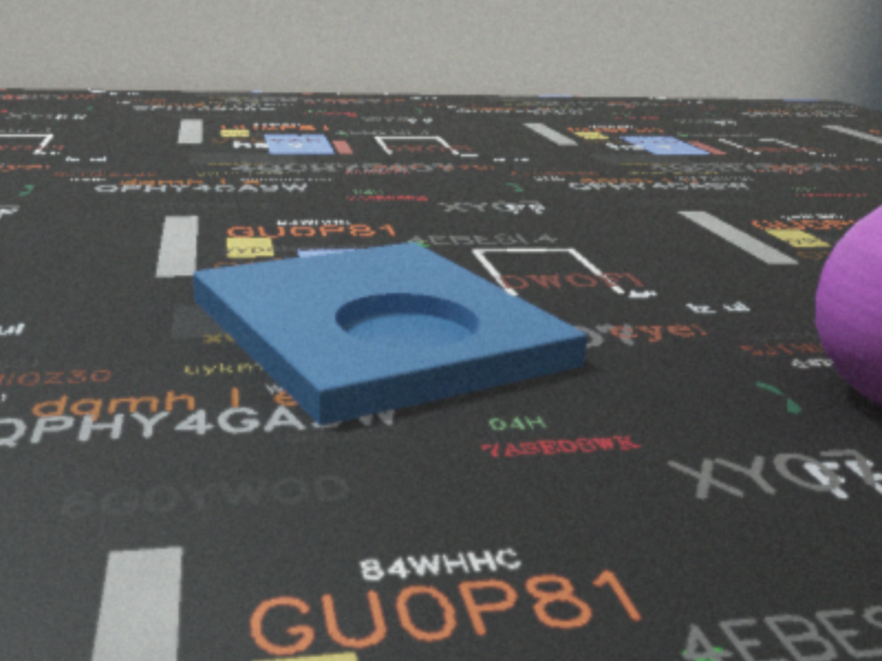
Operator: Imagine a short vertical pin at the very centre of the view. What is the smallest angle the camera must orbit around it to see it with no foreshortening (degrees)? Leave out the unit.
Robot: 22
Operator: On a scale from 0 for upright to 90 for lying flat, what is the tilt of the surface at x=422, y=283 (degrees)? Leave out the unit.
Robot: 89
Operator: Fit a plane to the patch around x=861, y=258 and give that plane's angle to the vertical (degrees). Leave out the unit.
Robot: 25
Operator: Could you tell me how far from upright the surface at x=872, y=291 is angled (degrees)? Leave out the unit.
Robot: 13
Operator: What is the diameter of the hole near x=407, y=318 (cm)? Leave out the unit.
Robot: 5
